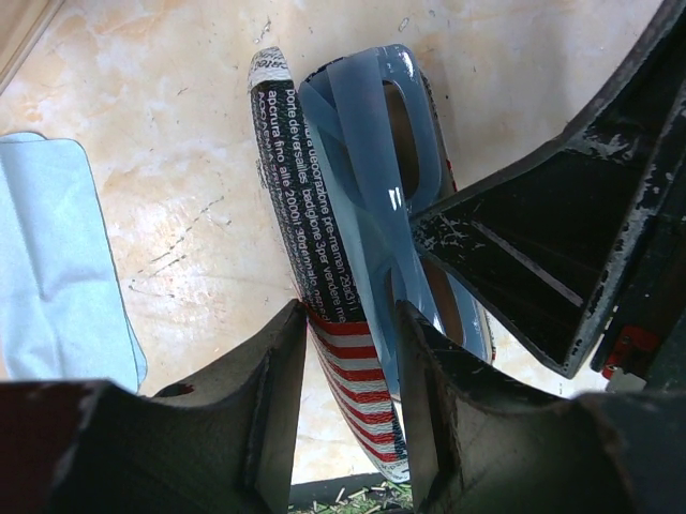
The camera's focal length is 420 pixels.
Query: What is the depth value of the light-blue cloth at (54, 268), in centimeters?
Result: Close to 20.5 cm.
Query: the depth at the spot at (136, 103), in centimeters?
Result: Somewhere near 19.2 cm.
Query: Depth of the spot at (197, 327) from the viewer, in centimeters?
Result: Around 21.3 cm.
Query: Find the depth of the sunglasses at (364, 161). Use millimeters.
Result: That's 156 mm.
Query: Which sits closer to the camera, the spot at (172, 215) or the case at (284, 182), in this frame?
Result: The case at (284, 182), I think.
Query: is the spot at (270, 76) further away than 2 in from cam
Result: yes
